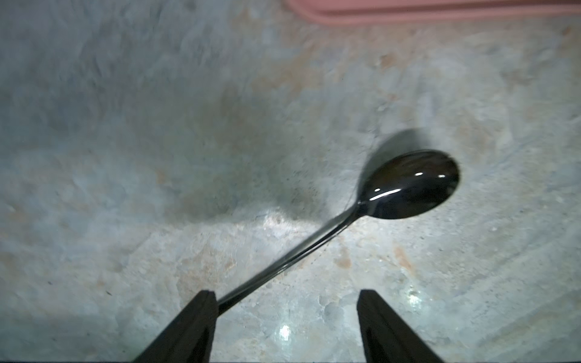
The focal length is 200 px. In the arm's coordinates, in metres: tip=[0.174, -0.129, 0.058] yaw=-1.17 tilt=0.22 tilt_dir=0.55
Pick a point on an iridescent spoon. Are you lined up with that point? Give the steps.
Iridescent spoon: pixel (414, 182)
Going straight down, the gripper lands at: (289, 240)
Gap right in the image ≈ 0.072 m
Gap up in the image ≈ 0.043 m
Image right, in the arm's axes = (cos(yaw), sin(yaw)) = (cos(-1.17), sin(-1.17)) = (0.390, -0.921)
Image up, in the arm's axes = (-sin(yaw), cos(yaw)) = (0.921, 0.390)
Move = gap right × image right + gap up × image up = 0.072 × (0.390, -0.921) + 0.043 × (0.921, 0.390) = (0.068, -0.050) m
Target = tip + move = (0.174, -0.129) + (0.068, -0.050) = (0.242, -0.179) m
Distance to move = √(0.068² + (-0.050)²) = 0.084 m
Lined up (within 0.02 m)? 0.084 ≥ 0.02, so no
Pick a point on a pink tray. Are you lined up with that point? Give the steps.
Pink tray: pixel (325, 11)
Going straight down, the gripper lands at: (289, 240)
Gap right in the image ≈ 0.018 m
Gap up in the image ≈ 0.128 m
Image right, in the arm's axes = (cos(yaw), sin(yaw)) = (cos(-1.17), sin(-1.17)) = (0.390, -0.921)
Image up, in the arm's axes = (-sin(yaw), cos(yaw)) = (0.921, 0.390)
Move = gap right × image right + gap up × image up = 0.018 × (0.390, -0.921) + 0.128 × (0.921, 0.390) = (0.125, 0.033) m
Target = tip + move = (0.174, -0.129) + (0.125, 0.033) = (0.299, -0.096) m
Distance to move = √(0.125² + 0.033²) = 0.129 m
Lined up (within 0.02 m)? 0.129 ≥ 0.02, so no
